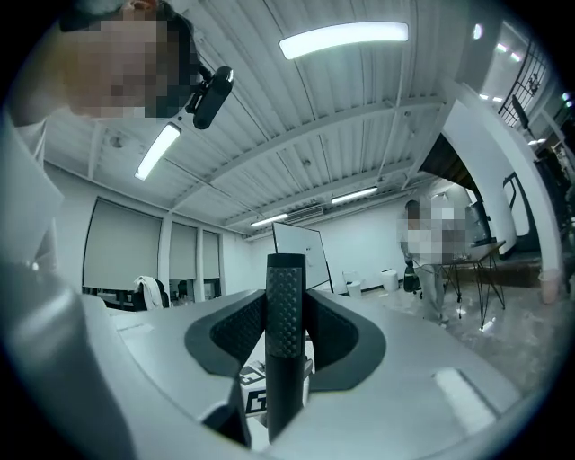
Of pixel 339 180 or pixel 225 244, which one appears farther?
pixel 225 244

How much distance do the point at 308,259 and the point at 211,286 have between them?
11.599 feet

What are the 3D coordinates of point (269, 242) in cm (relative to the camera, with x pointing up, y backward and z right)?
(-65.1, -509.5, -67.8)

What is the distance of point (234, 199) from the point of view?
2966 millimetres

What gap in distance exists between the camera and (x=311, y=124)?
1.621 meters

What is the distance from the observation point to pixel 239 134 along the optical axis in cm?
166.1

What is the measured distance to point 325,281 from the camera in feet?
6.991

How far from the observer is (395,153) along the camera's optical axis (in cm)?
233.0

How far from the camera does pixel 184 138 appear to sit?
1458 millimetres

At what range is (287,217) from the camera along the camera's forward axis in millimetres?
4364

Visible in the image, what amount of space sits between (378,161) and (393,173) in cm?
85.9

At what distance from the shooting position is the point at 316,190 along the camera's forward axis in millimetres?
3272

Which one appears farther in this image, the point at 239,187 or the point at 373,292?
the point at 373,292

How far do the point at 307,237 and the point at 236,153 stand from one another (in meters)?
1.781

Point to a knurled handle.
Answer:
(285, 288)

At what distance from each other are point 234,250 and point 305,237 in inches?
134.88

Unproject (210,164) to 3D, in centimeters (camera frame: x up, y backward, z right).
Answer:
(103.5, -205.1, -132.8)

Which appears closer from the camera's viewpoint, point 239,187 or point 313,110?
point 313,110
